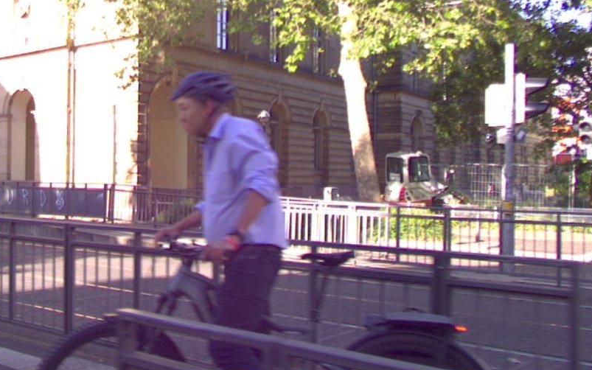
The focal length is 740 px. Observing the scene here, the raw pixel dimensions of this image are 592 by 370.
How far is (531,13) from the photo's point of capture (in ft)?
79.3

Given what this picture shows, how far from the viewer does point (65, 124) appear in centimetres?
2633

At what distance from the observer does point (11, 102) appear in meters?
28.2

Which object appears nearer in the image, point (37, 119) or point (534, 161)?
point (37, 119)

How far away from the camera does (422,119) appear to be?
147 ft

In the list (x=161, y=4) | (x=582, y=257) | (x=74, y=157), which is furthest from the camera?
(x=74, y=157)

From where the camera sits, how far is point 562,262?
355 cm

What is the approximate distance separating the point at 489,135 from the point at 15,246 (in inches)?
814

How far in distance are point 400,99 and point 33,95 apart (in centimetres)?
2090

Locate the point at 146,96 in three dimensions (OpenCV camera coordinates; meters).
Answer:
(-5.19, -2.95, 24.94)

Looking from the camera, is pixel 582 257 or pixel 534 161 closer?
pixel 582 257

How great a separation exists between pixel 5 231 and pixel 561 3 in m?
17.5

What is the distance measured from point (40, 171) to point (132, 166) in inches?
186

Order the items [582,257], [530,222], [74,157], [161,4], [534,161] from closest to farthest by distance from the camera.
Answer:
1. [582,257]
2. [161,4]
3. [74,157]
4. [530,222]
5. [534,161]

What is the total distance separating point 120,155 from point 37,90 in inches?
203

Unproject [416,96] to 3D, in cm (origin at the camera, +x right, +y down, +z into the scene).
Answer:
(641, -484, 4344)

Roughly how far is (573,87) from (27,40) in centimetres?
2126

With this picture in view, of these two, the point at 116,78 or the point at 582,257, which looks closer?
the point at 582,257

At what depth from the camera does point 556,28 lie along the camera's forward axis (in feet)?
89.2

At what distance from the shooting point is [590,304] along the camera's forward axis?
928 centimetres

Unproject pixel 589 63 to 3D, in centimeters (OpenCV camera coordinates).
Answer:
(896, -377, 2576)

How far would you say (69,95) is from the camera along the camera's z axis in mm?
26391

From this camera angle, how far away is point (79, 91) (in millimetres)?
26370
